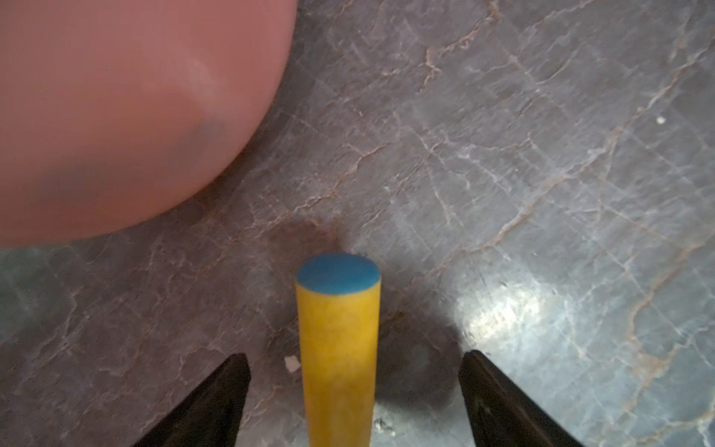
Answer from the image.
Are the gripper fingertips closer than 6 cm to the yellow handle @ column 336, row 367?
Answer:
yes
